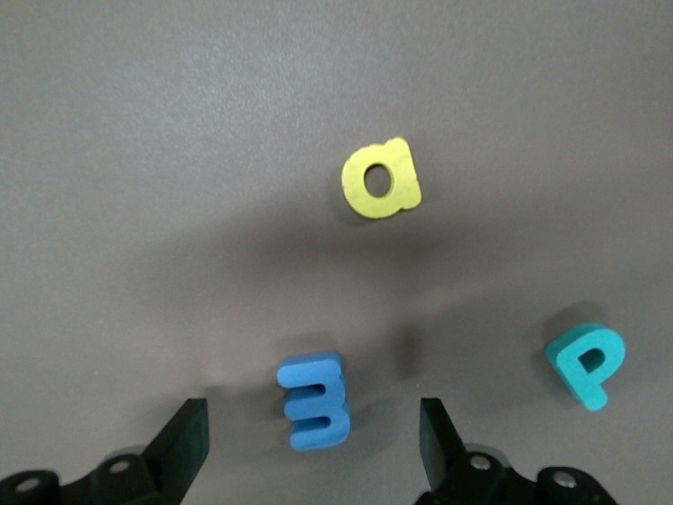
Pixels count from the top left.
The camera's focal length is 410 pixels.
* **point [149, 163] range from camera:** 0.14 metres.
* **depth to point [535, 241]:** 0.15 metres.
* **point [181, 46] observed depth:** 0.13 metres.
* **true distance point [535, 241] to point [149, 163]:** 0.14 metres.
* **est. distance point [178, 112] to point [181, 46]:** 0.02 metres.
